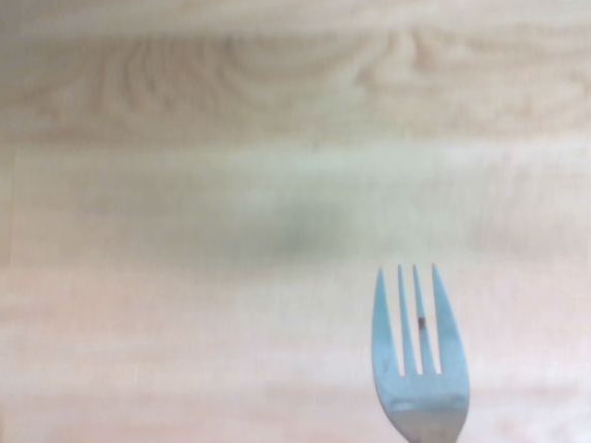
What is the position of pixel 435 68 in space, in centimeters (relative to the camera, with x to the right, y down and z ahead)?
(6.1, -6.6, 27.2)

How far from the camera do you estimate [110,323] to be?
0.264 meters

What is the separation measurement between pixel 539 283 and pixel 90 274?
0.186 metres

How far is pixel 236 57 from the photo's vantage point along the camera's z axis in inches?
10.93

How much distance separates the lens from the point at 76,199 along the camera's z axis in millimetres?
272

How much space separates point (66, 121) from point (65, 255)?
5.8 centimetres

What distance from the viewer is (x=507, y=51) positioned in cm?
27.2

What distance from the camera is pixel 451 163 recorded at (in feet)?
0.875

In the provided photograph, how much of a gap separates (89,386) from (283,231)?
0.329 ft

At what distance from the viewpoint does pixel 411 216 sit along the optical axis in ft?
0.868

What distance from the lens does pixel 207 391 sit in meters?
0.259

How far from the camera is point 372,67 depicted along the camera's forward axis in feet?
0.898

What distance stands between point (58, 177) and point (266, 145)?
9.0 centimetres

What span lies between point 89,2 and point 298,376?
0.188m

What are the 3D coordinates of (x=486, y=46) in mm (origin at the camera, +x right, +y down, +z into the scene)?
(83, -76, 272)

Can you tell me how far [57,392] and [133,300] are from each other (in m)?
0.047

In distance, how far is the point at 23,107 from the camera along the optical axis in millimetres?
279

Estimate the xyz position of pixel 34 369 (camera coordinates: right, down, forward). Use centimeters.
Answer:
(-10.6, 6.1, 26.3)
